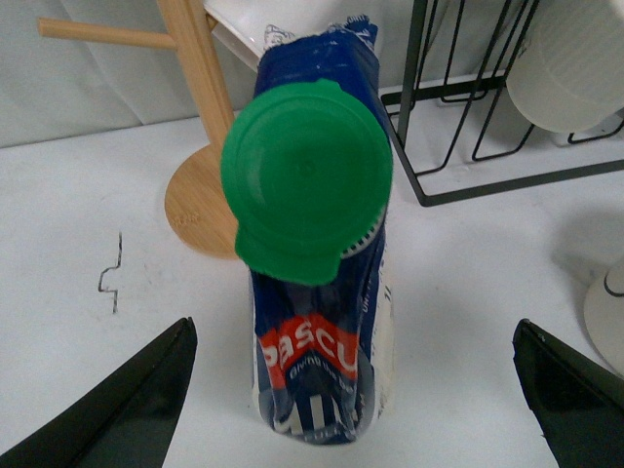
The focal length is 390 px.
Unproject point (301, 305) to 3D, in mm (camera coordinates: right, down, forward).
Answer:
(-2, 13, 80)

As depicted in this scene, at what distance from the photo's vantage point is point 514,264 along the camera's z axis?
0.911ft

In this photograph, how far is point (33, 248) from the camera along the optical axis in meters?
0.314

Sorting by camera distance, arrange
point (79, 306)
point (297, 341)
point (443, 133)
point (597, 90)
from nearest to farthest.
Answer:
point (297, 341) < point (597, 90) < point (79, 306) < point (443, 133)

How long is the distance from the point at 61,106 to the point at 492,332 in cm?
39.3

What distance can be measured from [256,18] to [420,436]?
0.245 metres

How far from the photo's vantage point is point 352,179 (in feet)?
0.205

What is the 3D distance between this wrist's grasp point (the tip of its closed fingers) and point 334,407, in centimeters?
2.5

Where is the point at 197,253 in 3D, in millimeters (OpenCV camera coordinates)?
(-88, 11, 300)

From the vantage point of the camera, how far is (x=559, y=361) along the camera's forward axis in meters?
0.083

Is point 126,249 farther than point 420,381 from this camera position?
Yes

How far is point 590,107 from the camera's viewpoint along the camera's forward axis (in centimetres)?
23.6

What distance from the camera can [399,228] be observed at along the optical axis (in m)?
0.302

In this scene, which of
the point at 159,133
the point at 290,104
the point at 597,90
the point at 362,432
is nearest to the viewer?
the point at 290,104

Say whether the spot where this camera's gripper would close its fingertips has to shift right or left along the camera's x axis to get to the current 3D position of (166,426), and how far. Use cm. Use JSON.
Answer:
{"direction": "left", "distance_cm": 4.1}

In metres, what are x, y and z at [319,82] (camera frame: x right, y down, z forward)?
(0.001, -0.026, 0.063)

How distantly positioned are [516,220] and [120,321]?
0.303m

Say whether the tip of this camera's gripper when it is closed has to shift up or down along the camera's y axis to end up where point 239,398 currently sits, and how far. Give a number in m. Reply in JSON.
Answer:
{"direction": "down", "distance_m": 0.076}

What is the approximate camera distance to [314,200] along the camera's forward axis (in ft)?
0.208

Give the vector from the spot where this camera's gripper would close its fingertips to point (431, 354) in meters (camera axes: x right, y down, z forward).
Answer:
(0.066, 0.051, 0.143)

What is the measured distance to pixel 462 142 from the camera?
34.2 cm

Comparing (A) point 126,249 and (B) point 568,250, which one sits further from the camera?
(A) point 126,249

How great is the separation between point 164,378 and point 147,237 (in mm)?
253

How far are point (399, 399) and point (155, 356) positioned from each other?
0.610 feet

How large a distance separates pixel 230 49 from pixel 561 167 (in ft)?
0.907

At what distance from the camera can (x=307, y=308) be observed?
0.081 metres

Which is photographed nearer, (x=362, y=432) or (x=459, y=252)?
(x=362, y=432)
